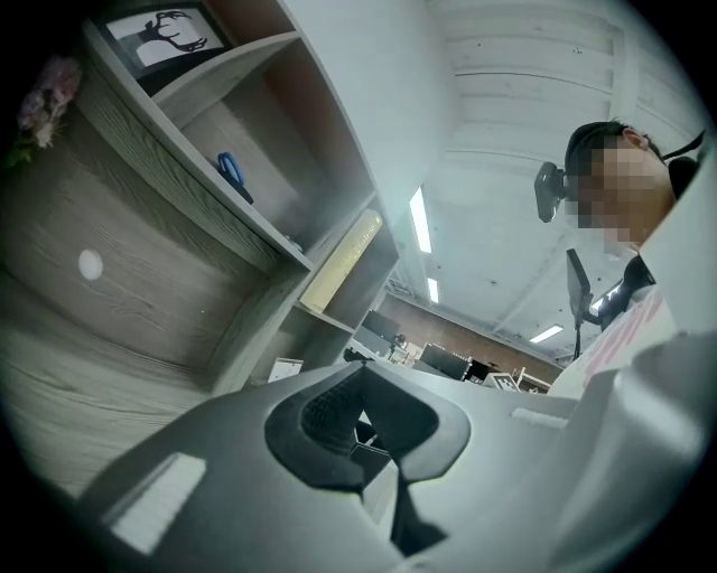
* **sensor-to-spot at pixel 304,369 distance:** 467 mm
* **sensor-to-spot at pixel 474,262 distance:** 2543 mm
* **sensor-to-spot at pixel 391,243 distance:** 482 mm
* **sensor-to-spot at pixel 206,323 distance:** 269 mm
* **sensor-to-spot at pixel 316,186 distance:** 359 mm
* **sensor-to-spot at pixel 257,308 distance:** 294 mm
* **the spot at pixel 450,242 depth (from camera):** 2524 mm
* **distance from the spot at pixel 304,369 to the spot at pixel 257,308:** 282 mm
